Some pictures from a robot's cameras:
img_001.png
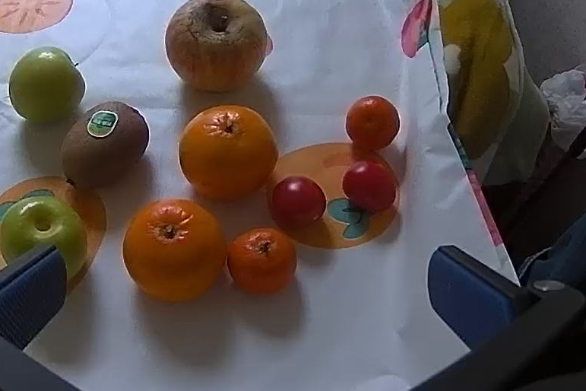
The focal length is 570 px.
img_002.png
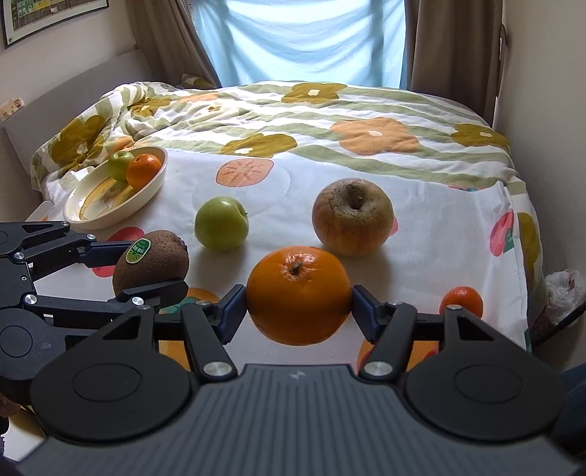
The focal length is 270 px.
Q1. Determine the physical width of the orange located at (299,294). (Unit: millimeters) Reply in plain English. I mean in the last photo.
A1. Width-wise, the orange located at (299,294) comes in at 50 millimeters.

